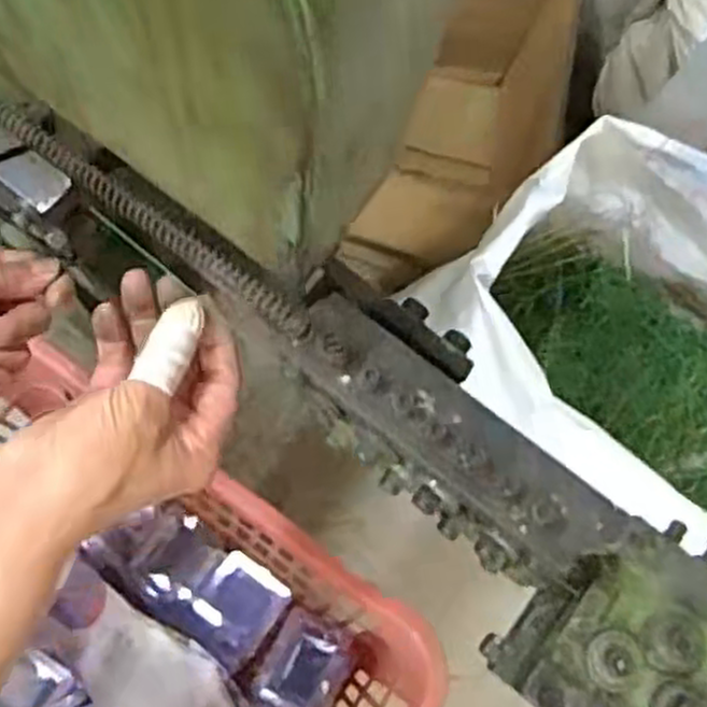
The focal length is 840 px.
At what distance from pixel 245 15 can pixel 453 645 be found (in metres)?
0.926

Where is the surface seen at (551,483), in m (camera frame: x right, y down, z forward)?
(0.076, 0.050, 0.333)

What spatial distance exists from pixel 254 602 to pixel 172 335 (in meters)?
0.484

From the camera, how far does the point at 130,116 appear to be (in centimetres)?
26.7

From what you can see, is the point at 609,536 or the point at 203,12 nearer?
the point at 203,12

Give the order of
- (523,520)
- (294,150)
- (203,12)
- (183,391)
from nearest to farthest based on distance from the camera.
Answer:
(203,12) → (294,150) → (523,520) → (183,391)

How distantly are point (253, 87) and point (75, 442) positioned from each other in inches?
7.96

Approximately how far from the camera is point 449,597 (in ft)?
3.337

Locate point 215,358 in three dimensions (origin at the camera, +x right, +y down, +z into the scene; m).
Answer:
(-0.065, 0.002, 0.393)

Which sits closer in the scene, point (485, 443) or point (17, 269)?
point (485, 443)

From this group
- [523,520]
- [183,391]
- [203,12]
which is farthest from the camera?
[183,391]

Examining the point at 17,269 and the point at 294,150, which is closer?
the point at 294,150

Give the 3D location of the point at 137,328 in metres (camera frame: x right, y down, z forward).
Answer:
(-0.104, -0.012, 0.397)

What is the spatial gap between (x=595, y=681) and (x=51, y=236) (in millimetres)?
327

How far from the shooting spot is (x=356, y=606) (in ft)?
2.315

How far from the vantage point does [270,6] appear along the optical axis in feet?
0.540

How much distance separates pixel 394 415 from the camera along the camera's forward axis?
33.8 centimetres

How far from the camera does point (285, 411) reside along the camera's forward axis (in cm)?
110.0

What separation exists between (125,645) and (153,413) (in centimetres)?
46.1

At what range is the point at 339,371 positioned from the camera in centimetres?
34.0

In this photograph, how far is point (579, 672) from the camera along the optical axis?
358 millimetres

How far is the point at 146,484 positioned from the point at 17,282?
152 millimetres

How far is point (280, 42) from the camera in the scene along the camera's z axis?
0.173 metres
